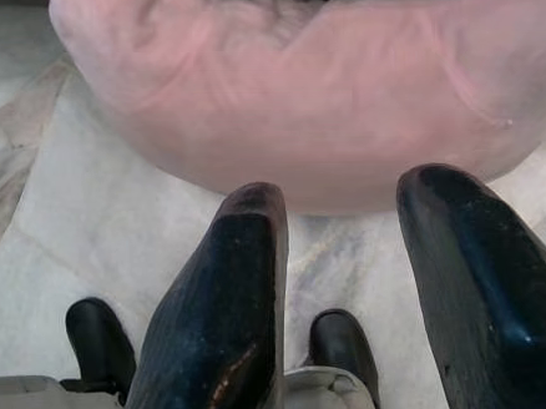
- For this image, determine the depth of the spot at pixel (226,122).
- ~38.3 centimetres.
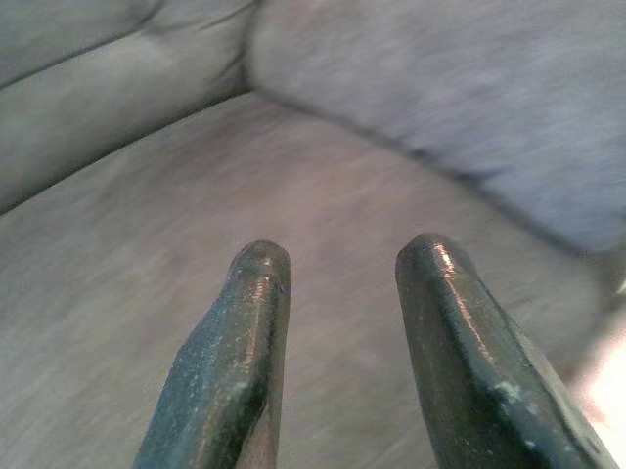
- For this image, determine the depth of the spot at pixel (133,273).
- ~34.0 centimetres.
